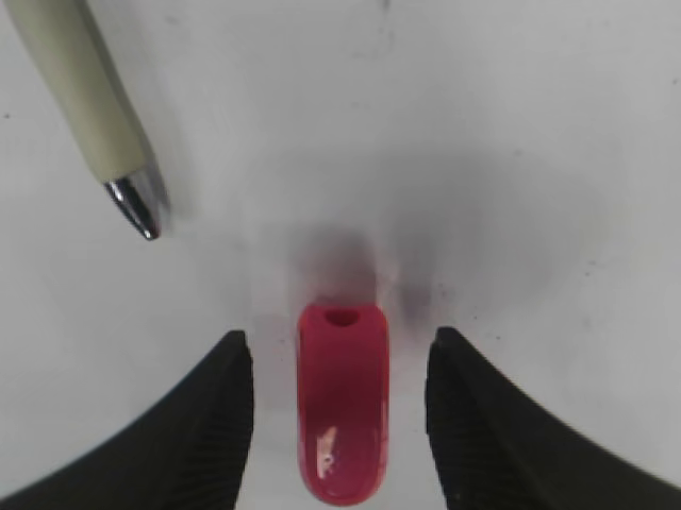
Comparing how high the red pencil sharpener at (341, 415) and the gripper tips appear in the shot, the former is lower.
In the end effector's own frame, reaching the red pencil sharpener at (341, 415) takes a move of 0.0 cm to the right, 0.5 cm down and 1.7 cm back.
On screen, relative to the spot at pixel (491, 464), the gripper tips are higher.
